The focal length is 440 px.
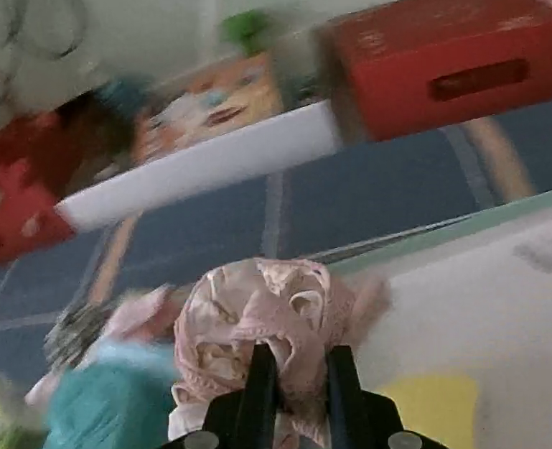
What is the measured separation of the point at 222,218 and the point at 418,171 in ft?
0.693

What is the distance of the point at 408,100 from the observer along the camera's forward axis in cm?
53.1

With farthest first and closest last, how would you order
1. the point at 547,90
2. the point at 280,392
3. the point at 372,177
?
the point at 547,90 → the point at 372,177 → the point at 280,392

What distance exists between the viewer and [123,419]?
0.233 m

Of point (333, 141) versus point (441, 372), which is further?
point (333, 141)

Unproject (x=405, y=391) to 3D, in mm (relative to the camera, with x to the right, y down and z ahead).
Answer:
(73, 94, 231)

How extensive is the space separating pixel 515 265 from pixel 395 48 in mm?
353

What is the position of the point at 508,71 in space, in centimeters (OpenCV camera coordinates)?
(30.3, -20.5, 50.0)

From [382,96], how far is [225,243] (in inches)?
10.84

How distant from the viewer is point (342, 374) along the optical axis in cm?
10.1

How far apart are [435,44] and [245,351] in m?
0.508

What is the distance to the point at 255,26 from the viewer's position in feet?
2.248

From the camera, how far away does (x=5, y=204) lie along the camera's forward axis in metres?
0.619

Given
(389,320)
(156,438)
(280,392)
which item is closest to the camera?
(280,392)

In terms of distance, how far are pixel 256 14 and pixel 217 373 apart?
2.234ft

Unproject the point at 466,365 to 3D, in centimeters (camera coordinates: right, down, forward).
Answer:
(12.3, 9.0, 25.7)

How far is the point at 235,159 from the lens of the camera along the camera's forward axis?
0.542 metres

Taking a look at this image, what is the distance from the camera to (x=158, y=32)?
0.738 m

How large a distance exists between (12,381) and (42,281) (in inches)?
6.06

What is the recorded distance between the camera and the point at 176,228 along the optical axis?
1.619 feet

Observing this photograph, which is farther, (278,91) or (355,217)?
(278,91)

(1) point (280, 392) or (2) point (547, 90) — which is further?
(2) point (547, 90)

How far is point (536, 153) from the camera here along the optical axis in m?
0.367
